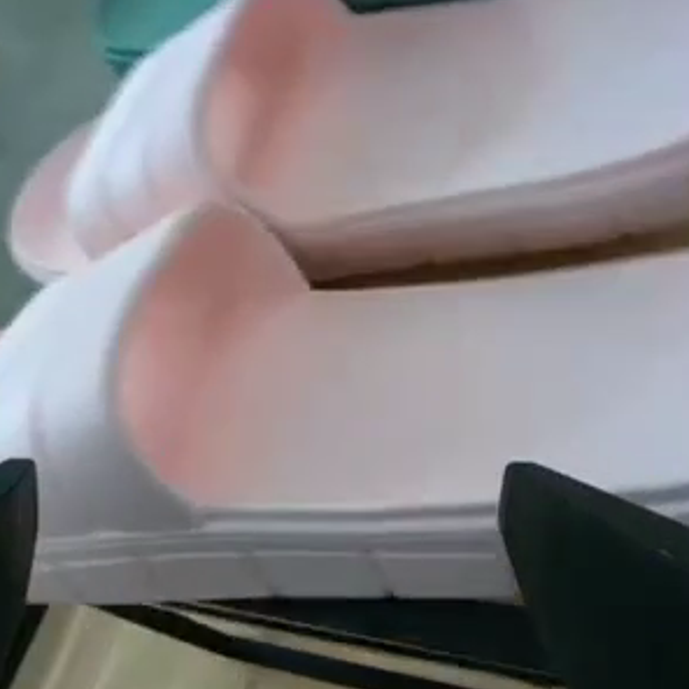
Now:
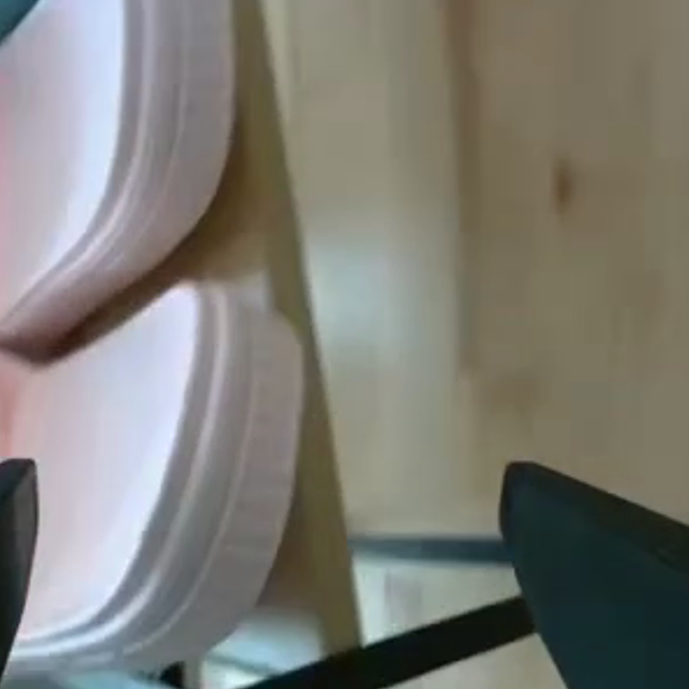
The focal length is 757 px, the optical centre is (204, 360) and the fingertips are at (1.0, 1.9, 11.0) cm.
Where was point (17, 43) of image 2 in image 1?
[461, 10]
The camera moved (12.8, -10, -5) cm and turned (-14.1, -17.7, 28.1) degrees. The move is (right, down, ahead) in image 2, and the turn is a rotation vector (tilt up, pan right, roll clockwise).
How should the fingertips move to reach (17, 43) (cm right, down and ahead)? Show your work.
In image 1: (461, 10)
Lens distortion: small
Without the rotation = (461, 10) rotated by (14.1, 17.7, -28.1) degrees = (499, -508)
Disparity in y = -508 − 43 = -551 px
Pixels from centre = -508 − 360 = -868 px
Depth = (focal length × move down − pixels from centre × move ahead) ÷ disparity = (757 × (-10) − (-868) × (-5)) ÷ (-551) = (-7570 − 4340) ÷ (-551) = -11910 ÷ (-551) = 21.6 cm
Right of the camera = (x − centre x) × depth ÷ focal length = (17 − 204) × 21.6 ÷ 757 = -5.3 cm
Down from the camera = (y − centre y) × depth ÷ focal length = (43 − 360) × 21.6 ÷ 757 = -9.0 cm
Offset = (right, down, depth) − fingertips = (-5.3, -9.0, 21.6) − (1.0, 1.9, 11.0) = (-6.3, -10.9, 10.6) cm
Between the fingers? no
